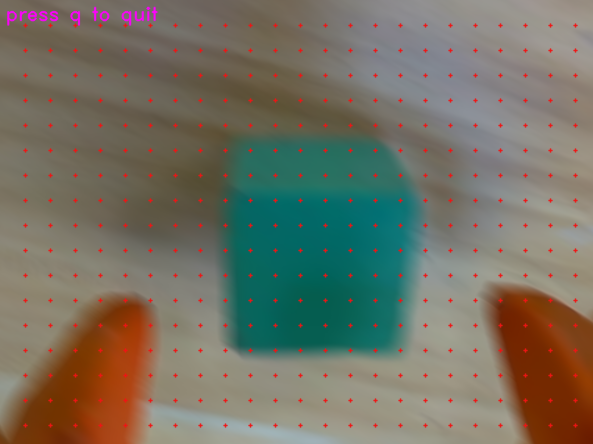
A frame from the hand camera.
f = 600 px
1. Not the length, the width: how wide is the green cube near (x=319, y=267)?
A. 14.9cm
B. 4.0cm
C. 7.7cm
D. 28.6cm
B.
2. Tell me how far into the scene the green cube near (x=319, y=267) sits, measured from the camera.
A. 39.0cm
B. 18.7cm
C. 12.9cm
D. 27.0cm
C.
